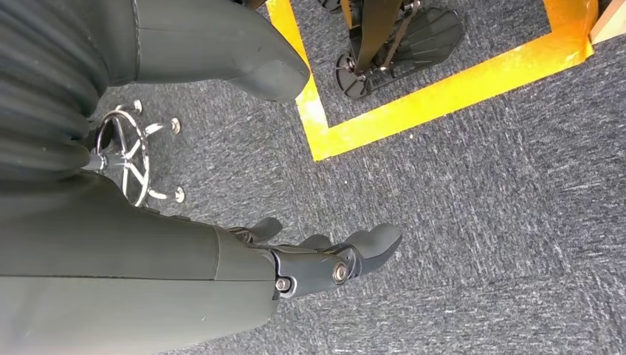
For this image, determine the depth of the point at (285,20). No need to be exact.
73 centimeters.
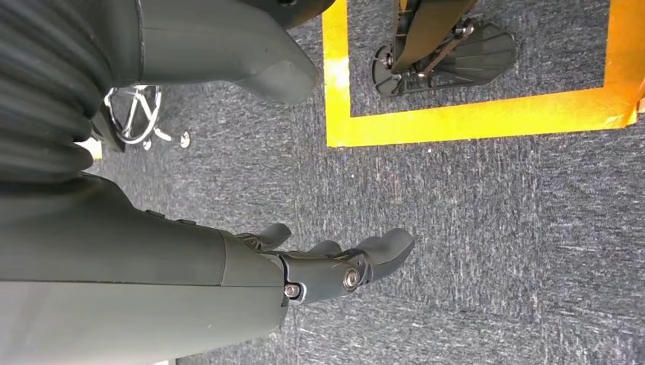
For this image, determine the depth of the point at (424,211). No need to be exact.
61 centimeters.
